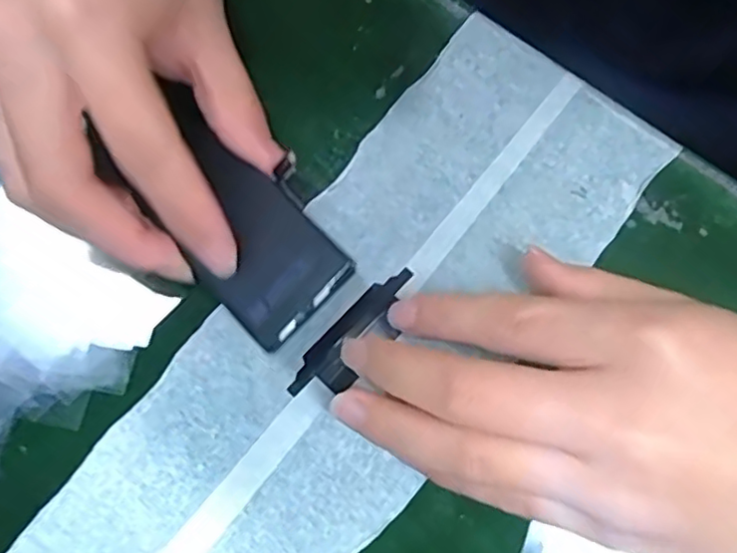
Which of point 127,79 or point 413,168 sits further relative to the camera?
point 413,168

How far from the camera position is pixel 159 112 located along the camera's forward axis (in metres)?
0.183

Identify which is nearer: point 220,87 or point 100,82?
point 100,82

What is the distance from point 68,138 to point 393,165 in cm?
10.3

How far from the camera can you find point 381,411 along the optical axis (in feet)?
0.595

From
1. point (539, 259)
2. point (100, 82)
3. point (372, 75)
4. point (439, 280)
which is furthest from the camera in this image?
point (372, 75)

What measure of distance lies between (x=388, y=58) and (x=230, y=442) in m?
0.150

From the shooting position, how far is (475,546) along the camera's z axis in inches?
7.67

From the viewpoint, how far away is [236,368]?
21.6 centimetres

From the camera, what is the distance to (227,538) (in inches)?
7.98

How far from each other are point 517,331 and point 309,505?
0.089 metres

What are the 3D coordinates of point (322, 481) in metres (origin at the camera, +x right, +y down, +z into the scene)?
(-0.014, 0.066, 0.204)

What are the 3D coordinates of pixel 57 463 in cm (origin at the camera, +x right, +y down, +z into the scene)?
(-9.9, 6.0, 21.2)

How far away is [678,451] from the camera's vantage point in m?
0.147

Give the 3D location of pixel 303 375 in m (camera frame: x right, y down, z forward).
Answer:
(-0.021, 0.033, 0.214)

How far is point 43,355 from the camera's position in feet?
0.718

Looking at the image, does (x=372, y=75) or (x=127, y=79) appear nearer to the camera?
(x=127, y=79)

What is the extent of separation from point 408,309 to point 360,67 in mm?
102

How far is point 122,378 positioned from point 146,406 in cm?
1.2

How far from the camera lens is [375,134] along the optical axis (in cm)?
23.3

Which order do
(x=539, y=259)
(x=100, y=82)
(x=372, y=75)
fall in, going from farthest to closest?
(x=372, y=75)
(x=539, y=259)
(x=100, y=82)

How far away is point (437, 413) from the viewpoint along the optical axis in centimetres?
16.6

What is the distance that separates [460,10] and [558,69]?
0.146ft
